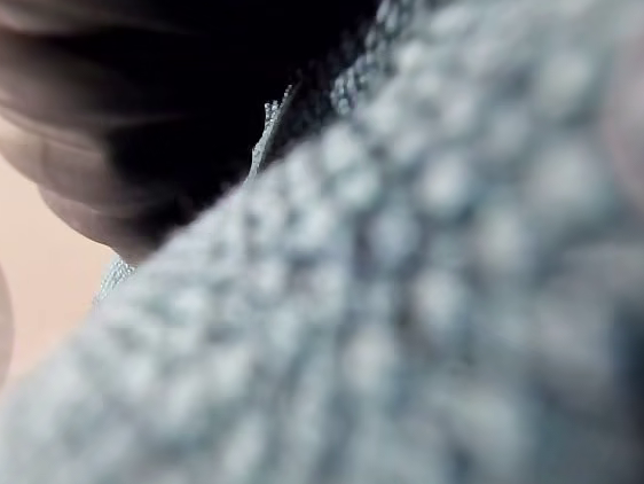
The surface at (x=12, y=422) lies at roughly 5.0 cm from the camera.
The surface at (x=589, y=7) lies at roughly 5.0 cm from the camera.
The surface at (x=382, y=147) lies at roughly 4.1 cm from the camera.
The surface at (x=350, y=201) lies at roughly 6.0 cm from the camera.
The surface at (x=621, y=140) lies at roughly 3.6 cm from the camera.
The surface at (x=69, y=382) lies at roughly 5.0 cm from the camera.
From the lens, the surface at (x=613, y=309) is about 3.4 cm away.
